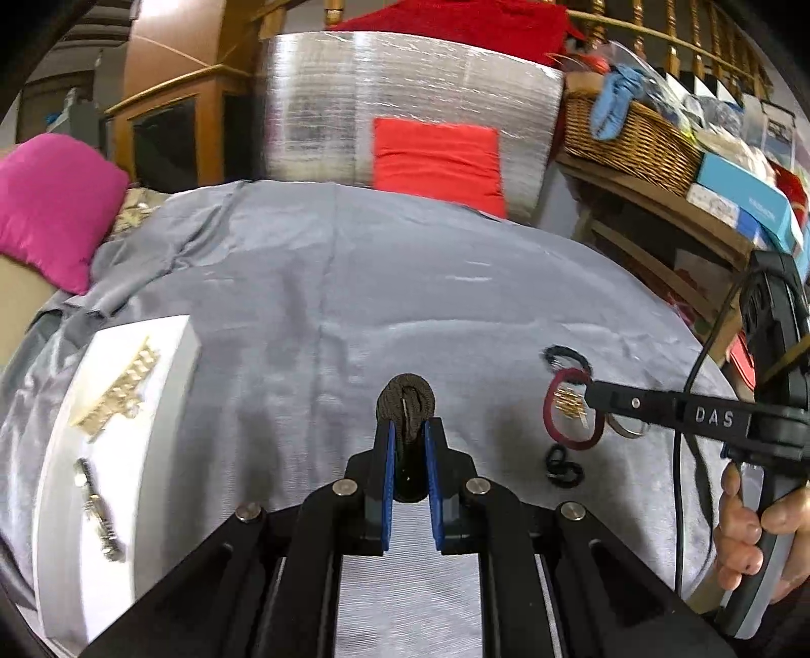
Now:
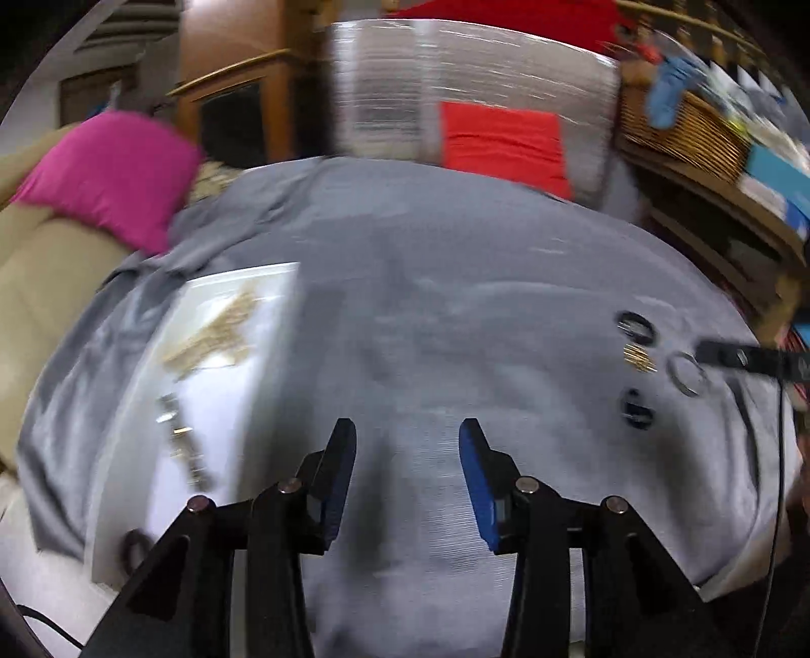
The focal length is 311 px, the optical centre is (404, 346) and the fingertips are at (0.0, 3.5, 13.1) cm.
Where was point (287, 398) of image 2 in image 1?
[182, 465]
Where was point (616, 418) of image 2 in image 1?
[535, 478]
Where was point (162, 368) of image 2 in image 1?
[75, 428]
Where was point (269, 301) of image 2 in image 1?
[168, 355]
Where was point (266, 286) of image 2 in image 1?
[165, 338]
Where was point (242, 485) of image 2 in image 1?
[143, 559]
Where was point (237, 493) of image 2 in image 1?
[139, 568]
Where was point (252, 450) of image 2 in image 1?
[151, 522]
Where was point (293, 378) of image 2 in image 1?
[191, 444]
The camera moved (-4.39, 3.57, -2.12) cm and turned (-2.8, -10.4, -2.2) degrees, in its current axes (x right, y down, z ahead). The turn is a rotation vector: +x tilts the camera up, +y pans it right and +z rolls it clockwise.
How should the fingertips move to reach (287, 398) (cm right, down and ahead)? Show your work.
In image 1: (182, 465)
Lens distortion: too large to triangulate
Depth by eye ~ 23.7 cm
Right of the camera ~ -9.5 cm
Down from the camera ~ 4.2 cm
From the fingertips = (right, down, depth) - fingertips = (-9.5, 4.2, 23.7) - (0.0, 3.5, 13.1) = (-9.5, 0.7, 10.6) cm
Is that point where the fingertips would close? no
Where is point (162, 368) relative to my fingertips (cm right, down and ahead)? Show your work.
In image 1: (75, 428)
Lens distortion: too large to triangulate
Depth by eye ~ 23.7 cm
Right of the camera ~ -23.8 cm
Down from the camera ~ 2.1 cm
From the fingertips = (right, down, depth) - fingertips = (-23.8, 2.1, 23.7) - (0.0, 3.5, 13.1) = (-23.8, -1.4, 10.6) cm
Is that point where the fingertips would close? no
